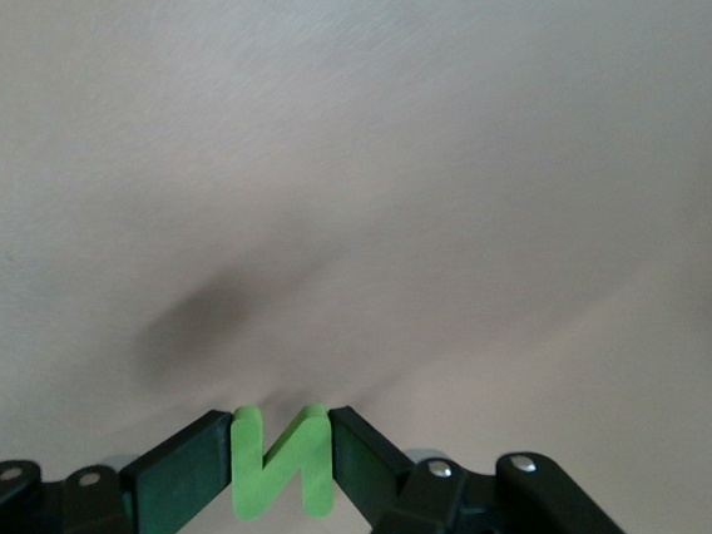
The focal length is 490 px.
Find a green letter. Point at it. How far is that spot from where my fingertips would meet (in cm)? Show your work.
Where the fingertips would meet: at (281, 419), depth ≈ 16.4 cm
Green letter: at (303, 448), depth ≈ 13.9 cm
Ahead = object depth − fingertip depth = 13.9 − 16.4 = -2.5 cm
Right of the fingertips ≈ 0.8 cm
Down from the fingertips ≈ -0.1 cm
Total distance = √(ahead² + right² + down²) = √((-2.5)² + 0.8² + (-0.1)²) = 2.6 cm
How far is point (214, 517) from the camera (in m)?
0.178
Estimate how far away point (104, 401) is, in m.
0.162
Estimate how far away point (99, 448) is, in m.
0.165
